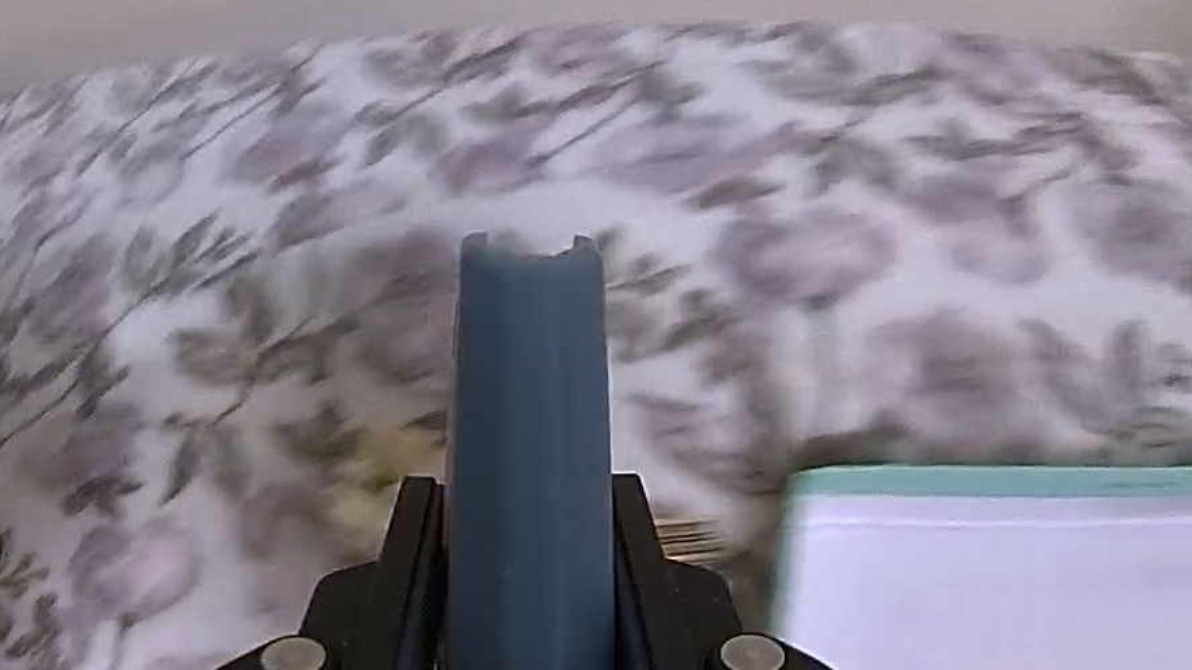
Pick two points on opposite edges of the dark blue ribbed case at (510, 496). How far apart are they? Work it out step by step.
True span ≈ 1.9 cm
Edges: (447, 496), (611, 496)
Apparent span = 611 − 447 = 164 px
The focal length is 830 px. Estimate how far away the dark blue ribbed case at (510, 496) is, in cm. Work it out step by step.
Distance from the camera = focal length × true span ÷ apparent span = 830 × 1.9 ÷ 164 = 9.6 cm
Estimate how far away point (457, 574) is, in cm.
8.8
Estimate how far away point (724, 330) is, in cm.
29.9
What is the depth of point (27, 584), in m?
0.29
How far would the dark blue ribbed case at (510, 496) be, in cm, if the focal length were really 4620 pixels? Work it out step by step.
Distance from the camera = focal length × true span ÷ apparent span = 4620 × 1.9 ÷ 164 = 53.5 cm
